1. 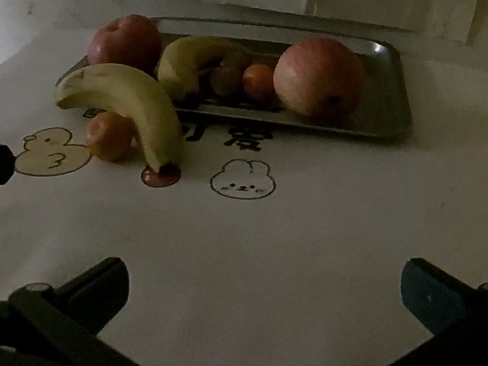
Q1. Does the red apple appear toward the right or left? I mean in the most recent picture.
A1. right

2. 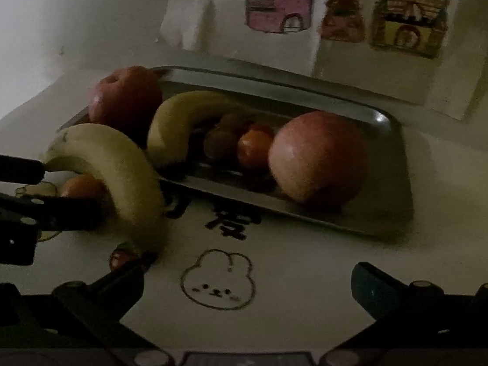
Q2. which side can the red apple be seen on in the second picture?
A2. right

